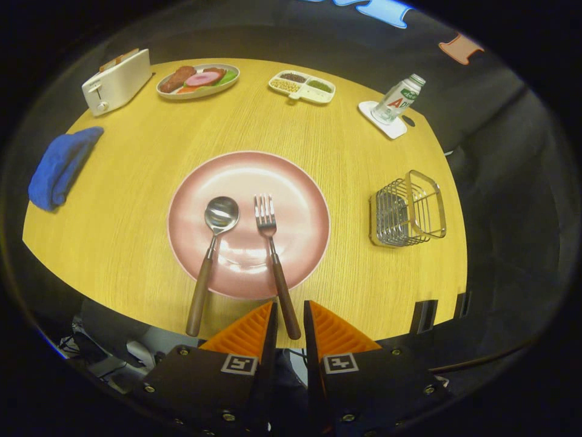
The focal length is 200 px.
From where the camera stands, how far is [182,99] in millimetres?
288

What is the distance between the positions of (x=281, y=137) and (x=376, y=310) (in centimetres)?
37.9

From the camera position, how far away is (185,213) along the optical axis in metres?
0.228

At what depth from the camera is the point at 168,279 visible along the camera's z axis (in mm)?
204

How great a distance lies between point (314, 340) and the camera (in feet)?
0.294

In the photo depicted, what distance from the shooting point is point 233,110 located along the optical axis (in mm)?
321

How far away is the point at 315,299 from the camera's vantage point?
247mm

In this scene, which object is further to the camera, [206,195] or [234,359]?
[206,195]

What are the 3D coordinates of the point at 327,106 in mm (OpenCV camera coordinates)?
(89, -317, 400)

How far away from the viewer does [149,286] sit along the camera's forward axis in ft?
0.626

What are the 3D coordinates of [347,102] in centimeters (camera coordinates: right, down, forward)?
(15.3, -36.8, 43.3)

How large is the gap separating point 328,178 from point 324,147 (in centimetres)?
8.0

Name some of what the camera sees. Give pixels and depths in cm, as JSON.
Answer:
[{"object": "white coaster", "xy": [382, 121], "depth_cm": 43.0}, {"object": "table", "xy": [131, 200], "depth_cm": 21.9}]

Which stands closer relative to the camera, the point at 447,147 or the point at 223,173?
the point at 223,173

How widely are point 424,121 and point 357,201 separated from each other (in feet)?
2.244

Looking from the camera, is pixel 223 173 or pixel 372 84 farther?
pixel 372 84

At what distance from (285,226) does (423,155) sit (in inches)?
19.63

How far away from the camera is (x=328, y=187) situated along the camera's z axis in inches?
12.45
